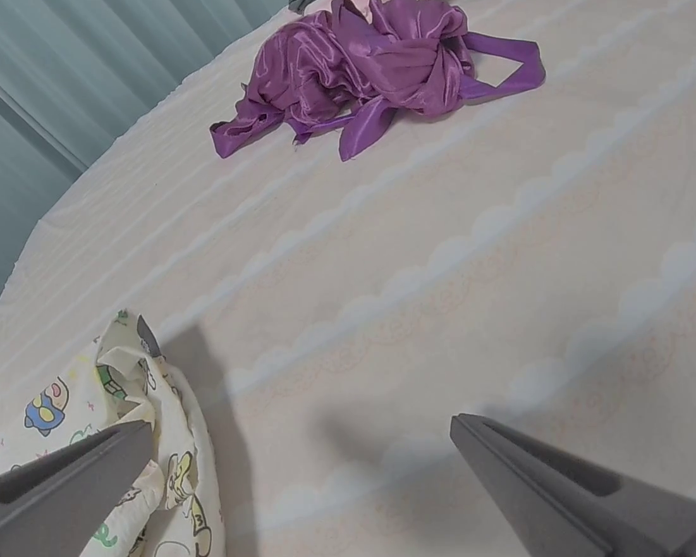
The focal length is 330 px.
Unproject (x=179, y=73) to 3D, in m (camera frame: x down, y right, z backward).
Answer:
(-0.875, -0.687, -1.115)

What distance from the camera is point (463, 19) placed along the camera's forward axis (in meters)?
0.205

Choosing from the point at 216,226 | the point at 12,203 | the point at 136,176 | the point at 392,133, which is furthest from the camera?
the point at 12,203

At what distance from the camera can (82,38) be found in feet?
2.736

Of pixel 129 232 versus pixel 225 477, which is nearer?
pixel 225 477

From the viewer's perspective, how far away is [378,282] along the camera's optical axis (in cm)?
17.8

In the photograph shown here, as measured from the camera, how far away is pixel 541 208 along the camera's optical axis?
0.518 feet

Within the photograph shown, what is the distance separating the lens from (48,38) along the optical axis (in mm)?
759

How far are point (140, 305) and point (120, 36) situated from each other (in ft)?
4.499

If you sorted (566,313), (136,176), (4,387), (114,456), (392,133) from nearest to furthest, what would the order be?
(114,456)
(566,313)
(392,133)
(4,387)
(136,176)

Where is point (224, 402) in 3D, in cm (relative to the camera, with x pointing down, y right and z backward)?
(7.3, -7.0, -17.6)

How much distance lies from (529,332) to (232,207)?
10.02 inches

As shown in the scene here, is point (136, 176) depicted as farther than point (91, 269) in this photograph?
Yes

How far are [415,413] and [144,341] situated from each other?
0.503 feet

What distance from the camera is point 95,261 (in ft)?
1.279

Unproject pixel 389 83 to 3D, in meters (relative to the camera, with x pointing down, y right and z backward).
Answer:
(-0.132, 0.032, -0.204)

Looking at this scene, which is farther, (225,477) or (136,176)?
(136,176)

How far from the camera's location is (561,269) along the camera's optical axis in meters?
0.139

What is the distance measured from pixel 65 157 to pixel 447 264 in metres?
1.722

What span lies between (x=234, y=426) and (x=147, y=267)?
8.62 inches

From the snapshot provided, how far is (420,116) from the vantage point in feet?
0.784

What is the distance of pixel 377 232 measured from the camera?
196mm

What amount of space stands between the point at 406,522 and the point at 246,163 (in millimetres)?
328
